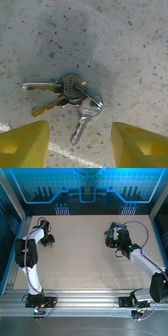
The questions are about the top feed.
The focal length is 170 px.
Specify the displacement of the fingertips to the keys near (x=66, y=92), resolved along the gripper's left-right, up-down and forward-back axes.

left 0.8cm, then up 1.2cm, then forward 2.0cm

